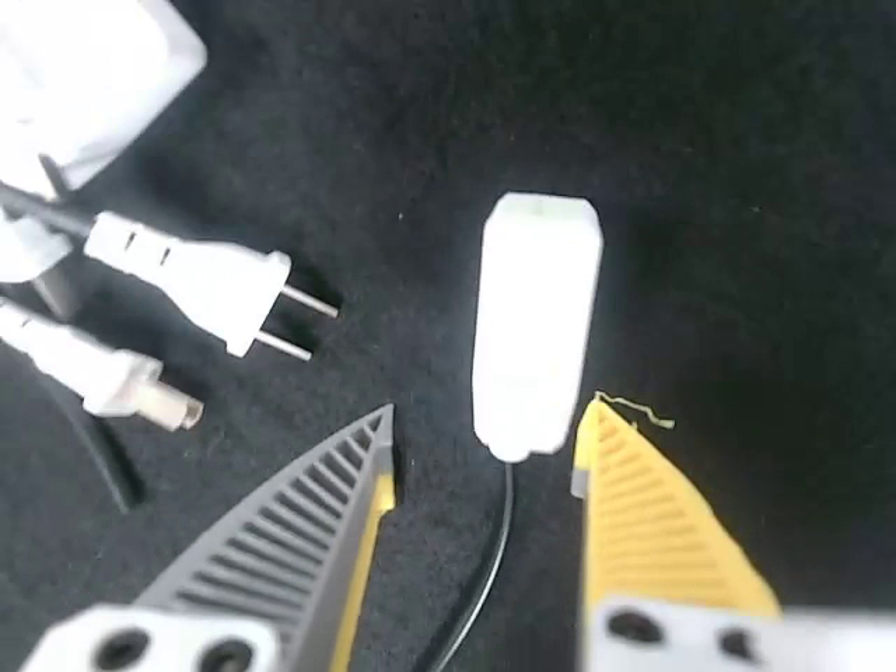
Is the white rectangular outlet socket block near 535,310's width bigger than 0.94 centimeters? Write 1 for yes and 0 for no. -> 1
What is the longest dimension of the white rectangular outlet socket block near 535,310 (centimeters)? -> 5.6 centimeters
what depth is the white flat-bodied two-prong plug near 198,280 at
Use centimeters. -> 13.4 centimeters
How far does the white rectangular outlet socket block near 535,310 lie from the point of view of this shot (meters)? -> 0.124 meters
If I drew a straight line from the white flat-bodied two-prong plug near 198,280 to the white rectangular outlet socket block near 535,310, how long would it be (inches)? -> 2.8 inches
